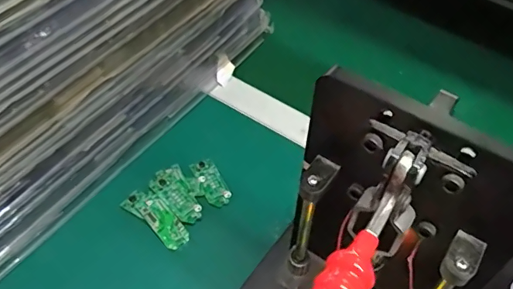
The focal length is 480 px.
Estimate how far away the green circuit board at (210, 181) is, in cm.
48.0
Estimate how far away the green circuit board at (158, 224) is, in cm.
44.9
